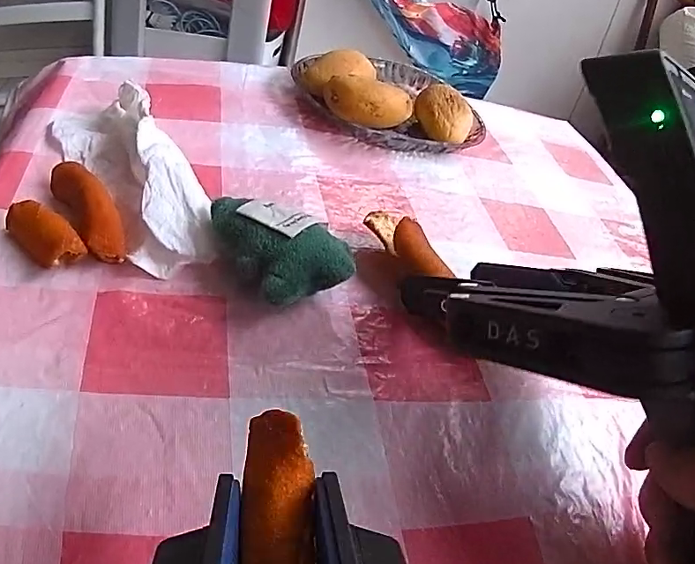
At what distance from the camera does point (x=251, y=530) appear?
10.5 cm
Next, the distance between the orange peel strip seen at (x=280, y=538) and the green plush toy seen at (x=281, y=248).
14.0 cm
how far point (x=515, y=275) from the crumpled white tissue seen at (x=158, y=178)
17.6 cm
